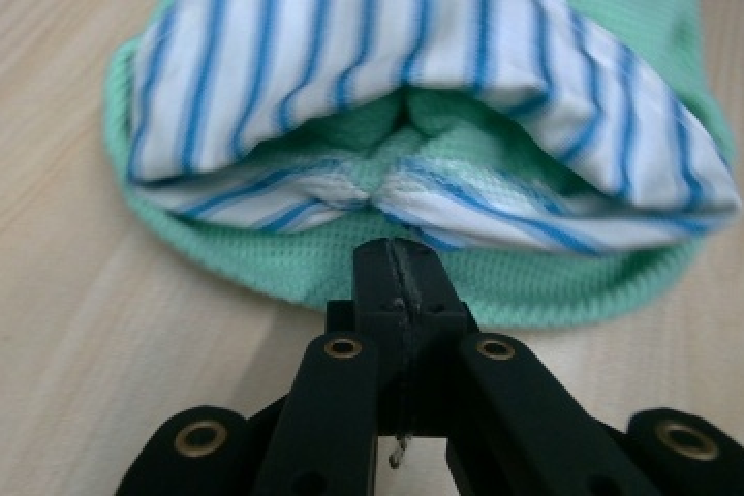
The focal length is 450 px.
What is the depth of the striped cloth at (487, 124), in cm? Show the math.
Real span: about 11.5 cm
Opposite edges: (133, 113), (705, 131)
Span in pixels = sqrt((705 - 133)^2 + (131 - 113)^2) = 572 px
Depth = focal length * real span / span in pixels = 450 * 11.5 / 572 = 9.0 cm
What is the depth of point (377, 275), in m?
0.086
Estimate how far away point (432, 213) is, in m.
0.088
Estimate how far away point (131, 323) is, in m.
0.112
